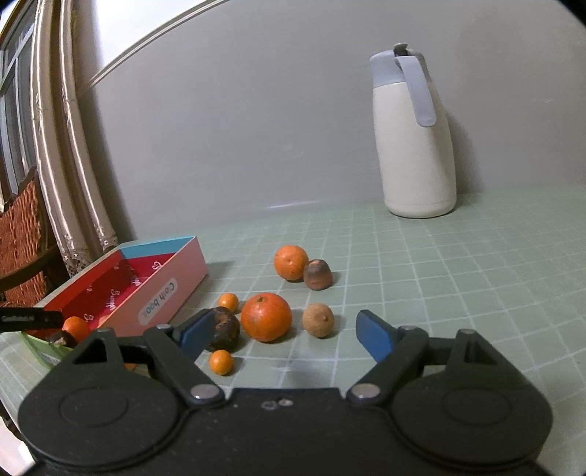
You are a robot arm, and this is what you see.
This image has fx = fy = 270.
Q1. If the white jug @ (412, 131) and the dark brown fruit @ (318, 278) were packed in a box in reverse order from how the photo shows them, which side would the white jug @ (412, 131) be on, right or left?
A1. left

Q2. If a crop box centered on the white jug @ (412, 131) were slid until it was centered on the dark brown fruit @ (318, 278), would it slide left or right?
A2. left

Q3. For someone facing the lens head-on, which arm, right or left, would have to reach across their body to touch the box @ (151, 290)?
A3. left

Q4. If the gripper traveled in a straight line from the camera to each object, which trip would be longer, the white jug @ (412, 131) or the large orange @ (267, 318)?
A4. the white jug

